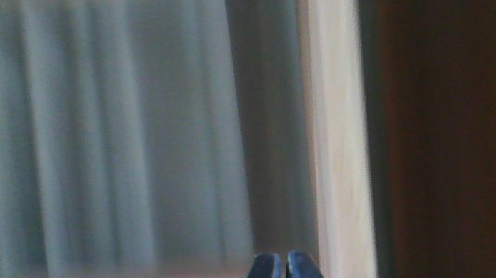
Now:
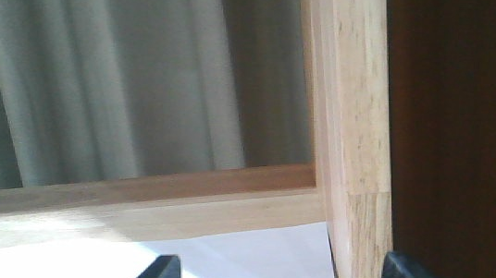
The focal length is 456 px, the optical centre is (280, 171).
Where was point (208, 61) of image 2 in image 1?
[224, 170]
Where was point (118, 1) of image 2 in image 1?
[150, 117]
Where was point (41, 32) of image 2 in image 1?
[78, 141]
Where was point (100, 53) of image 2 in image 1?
[128, 160]
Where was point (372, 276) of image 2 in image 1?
out of view
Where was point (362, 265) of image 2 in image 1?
out of view
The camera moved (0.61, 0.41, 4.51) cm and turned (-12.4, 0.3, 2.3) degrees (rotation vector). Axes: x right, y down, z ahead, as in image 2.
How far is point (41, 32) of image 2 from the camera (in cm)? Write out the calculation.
Same point in image 1: (78, 141)
Lens distortion: small
With the camera's turn undone = (78, 141) rotated by (12.4, -0.3, -2.3) degrees = (64, 47)
Disparity in x = 64 − 41 = 23 px
Pixels from centre = 64 − 280 = -216 px
Depth = (focal length × move right − pixels from centre × move ahead) ÷ disparity = (456 × 0.61 − (-216) × 4.51) ÷ 23 = (278.16 − (-974.16)) ÷ 23 = 1252.32 ÷ 23 = 54.4 cm
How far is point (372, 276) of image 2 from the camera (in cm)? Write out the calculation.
Same point in image 1: out of view, so can't triangulate
Depth by eye ≈ 17.2 cm
